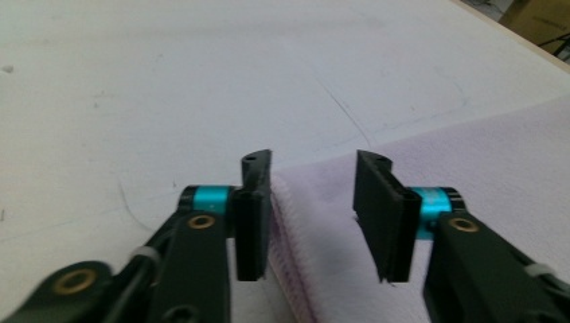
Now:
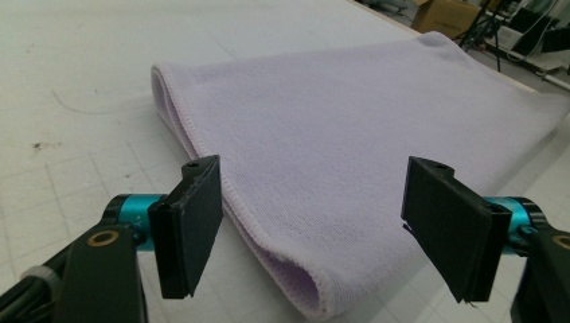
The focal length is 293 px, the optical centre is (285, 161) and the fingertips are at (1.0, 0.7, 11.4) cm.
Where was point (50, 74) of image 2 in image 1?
[118, 150]
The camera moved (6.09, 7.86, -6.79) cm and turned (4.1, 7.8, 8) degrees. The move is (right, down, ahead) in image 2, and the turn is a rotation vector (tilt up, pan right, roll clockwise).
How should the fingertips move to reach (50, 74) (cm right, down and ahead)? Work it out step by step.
Match in image 1: (118, 150)
Lens distortion: small
With the camera's turn undone = (118, 150) rotated by (-4.1, -7.8, -8) degrees = (61, 200)
Disparity in y = 200 - 74 = 126 px
Pixels from centre = 200 - 161 = 39 px
Depth = (focal length · move down - pixels from centre · move ahead) / disparity = (293 · 7.86 - 39 · (-6.79)) / 126 = (2302.98 - (-264.81)) / 126 = 2567.79 / 126 = 20.4 cm
Right of the camera ≈ -16.6 cm
Down from the camera ≈ -6.1 cm
From the fingertips = (right, down, depth) - fingertips = (-16.6, -6.1, 20.4) - (1.0, 0.7, 11.4) = (-17.6, -6.8, 9.0) cm
Between the fingers? no
